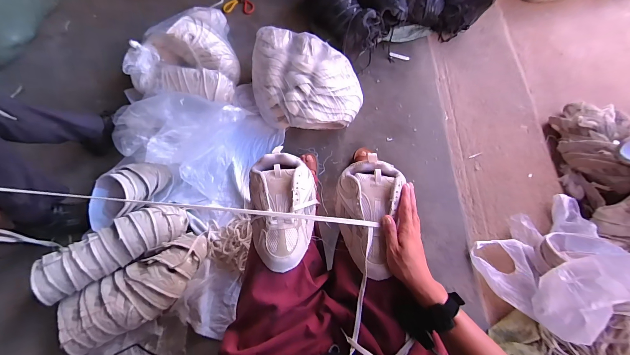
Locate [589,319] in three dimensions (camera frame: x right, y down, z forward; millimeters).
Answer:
(630, 326, 627)

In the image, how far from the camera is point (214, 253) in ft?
3.069

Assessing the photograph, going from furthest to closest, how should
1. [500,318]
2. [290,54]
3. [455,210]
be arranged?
[290,54] > [455,210] > [500,318]

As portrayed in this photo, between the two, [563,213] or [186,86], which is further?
[186,86]

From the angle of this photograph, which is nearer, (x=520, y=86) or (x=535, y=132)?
(x=535, y=132)

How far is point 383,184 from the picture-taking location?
1.630 ft

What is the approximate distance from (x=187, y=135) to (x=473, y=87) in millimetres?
1139

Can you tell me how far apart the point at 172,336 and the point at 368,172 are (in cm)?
82.2

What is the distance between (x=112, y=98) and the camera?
46.98 inches

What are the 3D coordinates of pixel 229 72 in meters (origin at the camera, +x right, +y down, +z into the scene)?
(-0.351, -0.434, 1.126)

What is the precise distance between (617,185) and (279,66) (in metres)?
1.115

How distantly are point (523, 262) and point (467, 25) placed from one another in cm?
98.3

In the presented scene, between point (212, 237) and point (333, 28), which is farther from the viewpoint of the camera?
point (333, 28)

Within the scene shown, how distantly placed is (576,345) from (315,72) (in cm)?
109.5

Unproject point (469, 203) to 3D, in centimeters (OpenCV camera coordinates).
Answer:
(54.0, 9.0, 95.4)

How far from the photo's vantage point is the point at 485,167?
3.257 ft

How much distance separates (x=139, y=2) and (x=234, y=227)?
1.347 m

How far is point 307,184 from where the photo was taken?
0.512m

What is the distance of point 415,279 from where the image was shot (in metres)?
0.423

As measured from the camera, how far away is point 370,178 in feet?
1.633

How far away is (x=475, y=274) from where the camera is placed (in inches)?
33.17

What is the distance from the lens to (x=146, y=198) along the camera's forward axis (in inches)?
38.03

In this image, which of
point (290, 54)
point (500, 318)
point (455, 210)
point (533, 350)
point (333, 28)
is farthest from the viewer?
point (333, 28)
